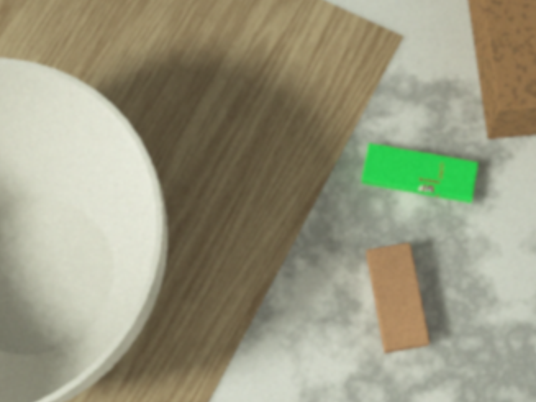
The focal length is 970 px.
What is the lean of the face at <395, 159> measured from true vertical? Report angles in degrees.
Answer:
90
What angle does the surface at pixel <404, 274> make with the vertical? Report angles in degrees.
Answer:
90
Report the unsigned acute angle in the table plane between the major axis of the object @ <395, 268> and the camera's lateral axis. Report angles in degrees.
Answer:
81
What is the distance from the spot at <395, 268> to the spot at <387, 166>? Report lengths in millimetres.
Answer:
56
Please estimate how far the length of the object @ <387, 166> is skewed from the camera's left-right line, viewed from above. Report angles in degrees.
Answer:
12
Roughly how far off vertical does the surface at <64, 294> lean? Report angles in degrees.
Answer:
90
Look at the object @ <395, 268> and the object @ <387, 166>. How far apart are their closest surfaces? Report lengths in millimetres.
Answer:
30
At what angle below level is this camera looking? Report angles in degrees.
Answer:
73
